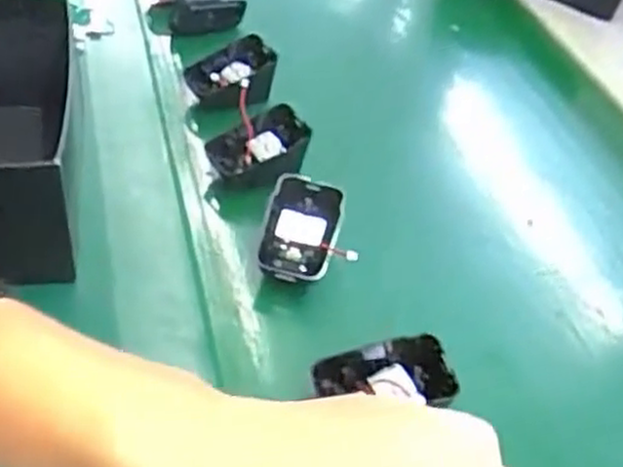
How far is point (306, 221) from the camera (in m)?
0.456
